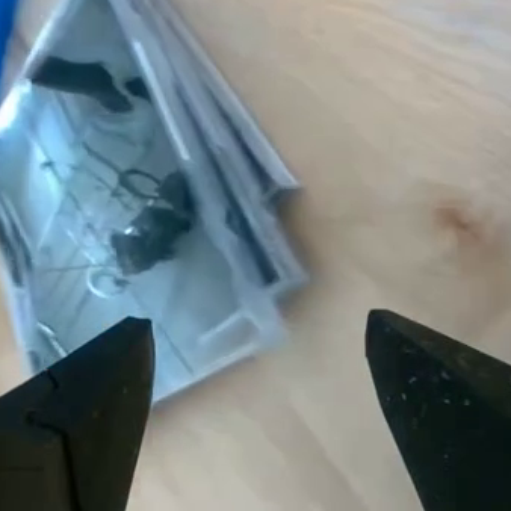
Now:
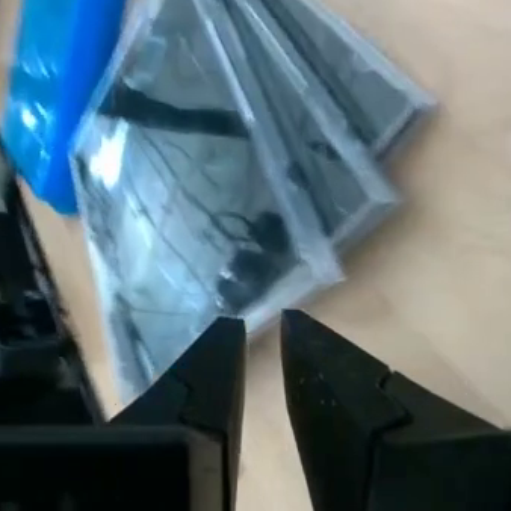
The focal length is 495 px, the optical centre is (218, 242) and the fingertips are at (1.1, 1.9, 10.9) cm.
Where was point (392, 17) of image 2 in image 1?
[266, 89]
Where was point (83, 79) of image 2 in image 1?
out of view
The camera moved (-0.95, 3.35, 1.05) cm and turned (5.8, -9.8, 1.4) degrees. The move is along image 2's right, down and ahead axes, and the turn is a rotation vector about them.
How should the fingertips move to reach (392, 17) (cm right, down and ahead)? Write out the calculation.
Same point in image 1: (266, 89)
Lens distortion: small
With the camera's turn undone = (266, 89) rotated by (-5.8, 9.8, -1.4) degrees = (348, 137)
Parallax in y = 137 - 17 = 120 px
Pixels from centre = 137 - 242 = -105 px
Depth = (focal length * move down - pixels from centre * move ahead) / parallax = (495 * 3.35 - (-105) * 1.05) / 120 = (1658.25 - (-110.25)) / 120 = 1768.5 / 120 = 14.7 cm
Right of the camera = (x - centre x) * depth / focal length = (392 - 218) * 14.7 / 495 = 5.2 cm
Down from the camera = (y - centre y) * depth / focal length = (17 - 242) * 14.7 / 495 = -6.7 cm
From the fingertips = (right, down, depth) - fingertips = (5.2, -6.7, 14.7) - (1.1, 1.9, 10.9) = (4.1, -8.6, 3.8) cm
Between the fingers? no
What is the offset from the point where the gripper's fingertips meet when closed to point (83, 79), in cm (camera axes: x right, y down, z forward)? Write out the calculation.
Same point in image 1: out of view, so can't triangulate
Estimated depth ~ 29.5 cm
Right of the camera = (x - centre x) * depth / focal length = (83 - 218) * 29.5 / 495 = -8.0 cm
Down from the camera = (y - centre y) * depth / focal length = (79 - 242) * 29.5 / 495 = -9.7 cm
From the fingertips = (right, down, depth) - fingertips = (-8.0, -9.7, 29.5) - (1.1, 1.9, 10.9) = (-9.1, -11.6, 18.6) cm
Between the fingers? no
